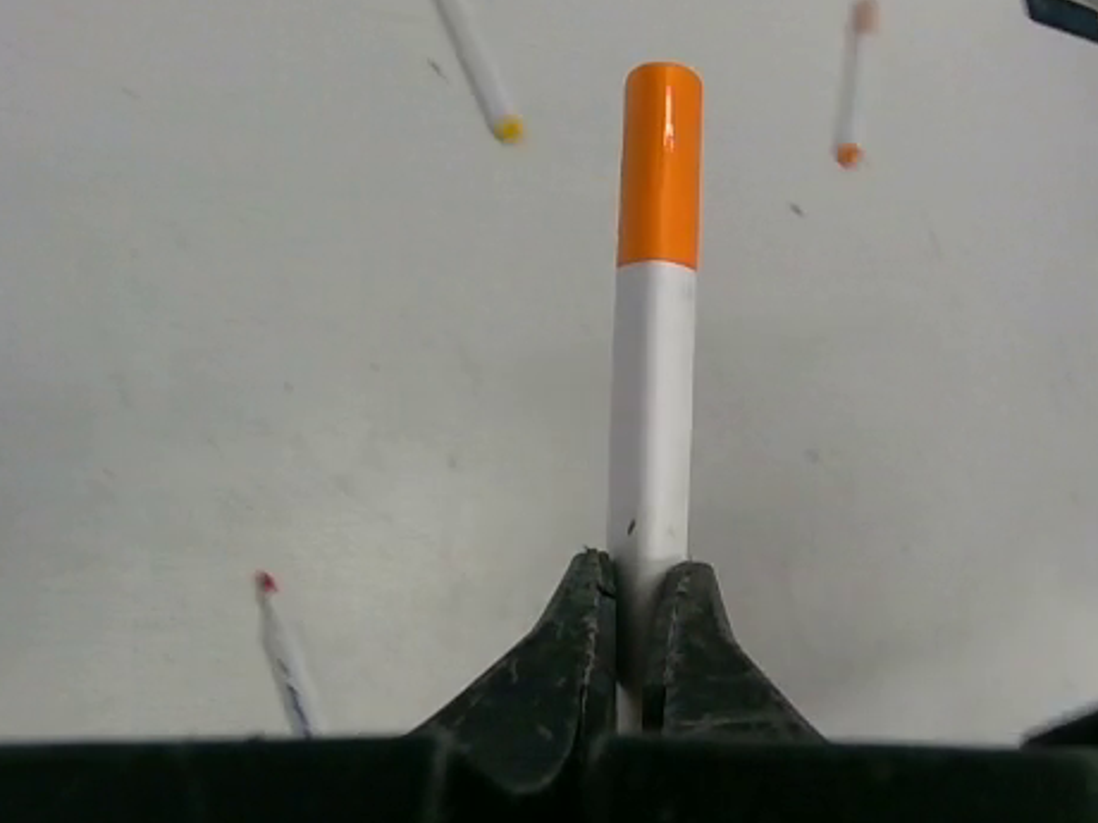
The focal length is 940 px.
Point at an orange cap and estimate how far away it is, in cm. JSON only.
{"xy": [662, 163], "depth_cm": 13.9}
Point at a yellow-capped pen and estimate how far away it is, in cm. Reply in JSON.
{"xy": [454, 15], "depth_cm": 42.5}
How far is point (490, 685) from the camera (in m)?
0.094
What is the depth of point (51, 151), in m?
0.326
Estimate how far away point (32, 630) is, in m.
0.296
